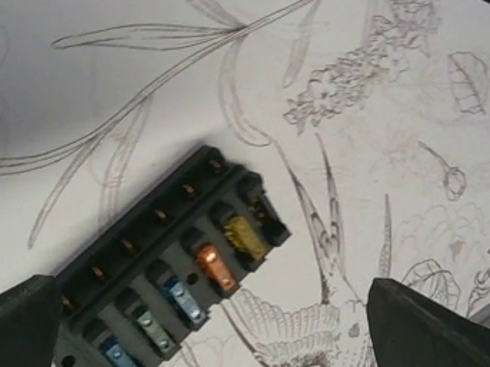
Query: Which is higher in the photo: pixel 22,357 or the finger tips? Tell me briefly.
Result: The finger tips are higher in the photo.
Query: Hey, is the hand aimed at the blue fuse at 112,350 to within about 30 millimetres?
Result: No.
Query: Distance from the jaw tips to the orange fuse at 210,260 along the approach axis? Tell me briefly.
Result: The orange fuse at 210,260: 38 millimetres.
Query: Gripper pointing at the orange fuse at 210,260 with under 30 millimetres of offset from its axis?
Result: No.
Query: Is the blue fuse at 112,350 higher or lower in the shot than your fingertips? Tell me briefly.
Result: The blue fuse at 112,350 is lower in the shot.
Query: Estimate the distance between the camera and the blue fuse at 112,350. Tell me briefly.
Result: 188 millimetres or so.
